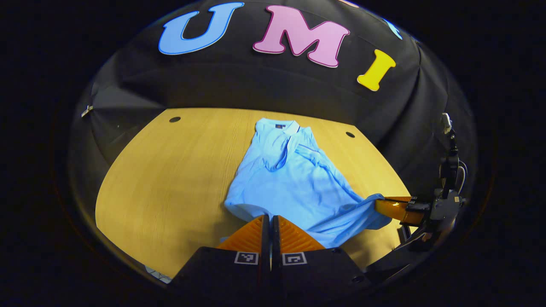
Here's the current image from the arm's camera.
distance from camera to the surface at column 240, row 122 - 502 millimetres
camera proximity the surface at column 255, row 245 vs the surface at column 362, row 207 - The surface at column 255, row 245
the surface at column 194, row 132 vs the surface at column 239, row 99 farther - The surface at column 239, row 99
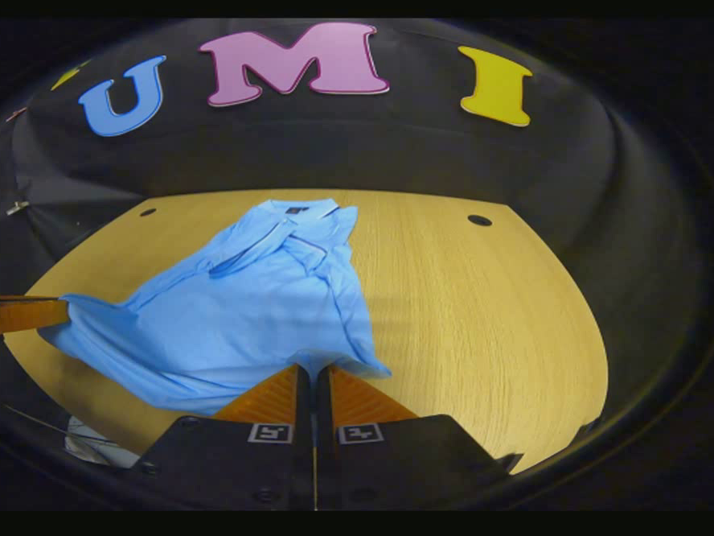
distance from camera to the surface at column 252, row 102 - 378 millimetres
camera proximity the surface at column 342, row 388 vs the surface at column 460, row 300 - The surface at column 342, row 388
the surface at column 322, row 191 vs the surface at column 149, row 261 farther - The surface at column 322, row 191
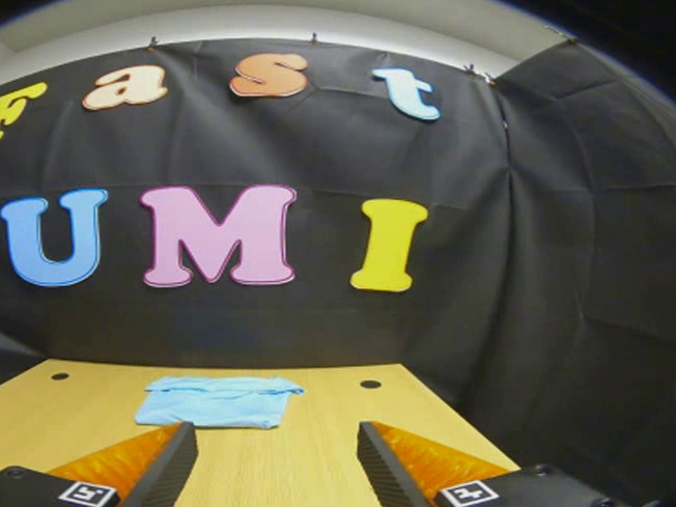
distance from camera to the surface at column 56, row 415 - 361 millimetres
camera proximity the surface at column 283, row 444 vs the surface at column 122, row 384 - The surface at column 283, row 444
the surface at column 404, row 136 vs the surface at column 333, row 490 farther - The surface at column 404, row 136
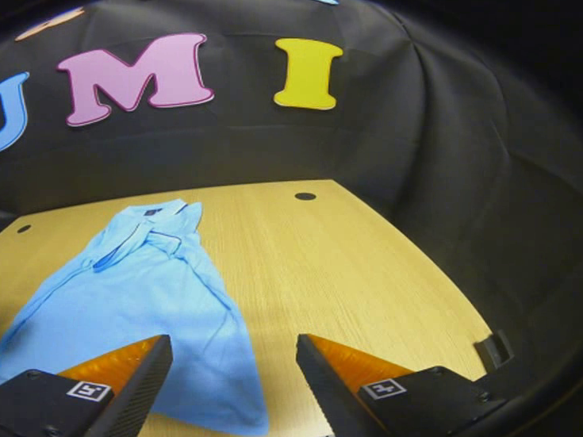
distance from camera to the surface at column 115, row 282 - 289 millimetres
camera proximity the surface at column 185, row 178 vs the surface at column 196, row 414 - The surface at column 196, row 414
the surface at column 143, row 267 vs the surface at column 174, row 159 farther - The surface at column 174, row 159
